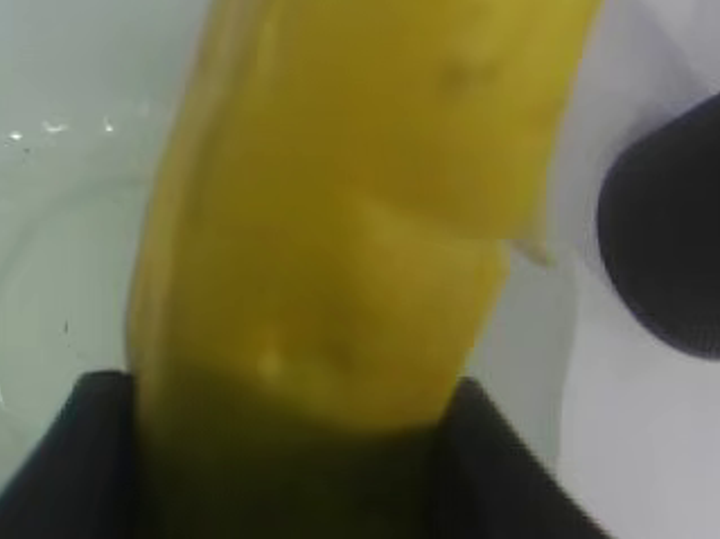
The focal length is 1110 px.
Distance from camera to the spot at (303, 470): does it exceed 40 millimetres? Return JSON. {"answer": true}
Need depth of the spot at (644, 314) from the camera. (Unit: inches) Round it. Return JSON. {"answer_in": 14}
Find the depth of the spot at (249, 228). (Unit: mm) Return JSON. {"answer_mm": 95}
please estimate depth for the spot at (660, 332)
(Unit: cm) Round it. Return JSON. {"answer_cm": 37}
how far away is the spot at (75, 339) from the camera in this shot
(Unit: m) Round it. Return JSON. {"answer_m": 0.31}
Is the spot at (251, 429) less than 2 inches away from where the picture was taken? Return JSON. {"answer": false}
